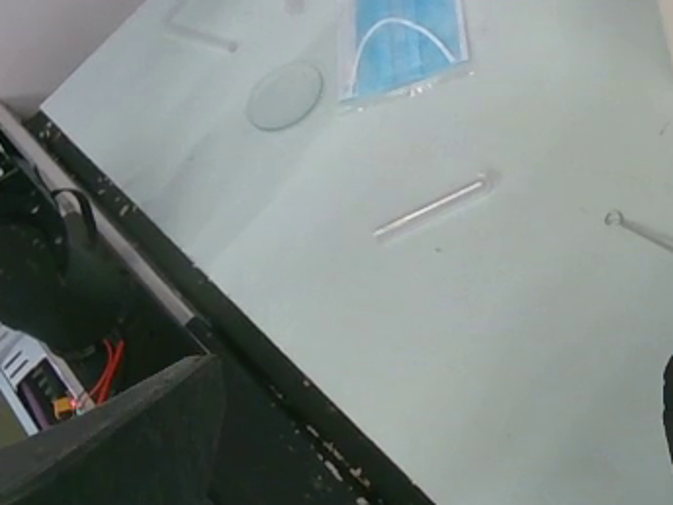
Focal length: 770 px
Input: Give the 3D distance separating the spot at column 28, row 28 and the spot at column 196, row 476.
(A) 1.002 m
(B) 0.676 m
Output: B
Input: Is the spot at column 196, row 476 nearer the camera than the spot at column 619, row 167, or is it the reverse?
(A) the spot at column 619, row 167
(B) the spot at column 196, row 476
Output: B
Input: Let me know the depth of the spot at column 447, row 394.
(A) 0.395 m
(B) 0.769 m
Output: A
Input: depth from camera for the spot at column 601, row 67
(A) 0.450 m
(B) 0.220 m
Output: A
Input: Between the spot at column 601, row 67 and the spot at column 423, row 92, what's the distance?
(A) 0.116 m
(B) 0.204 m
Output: A
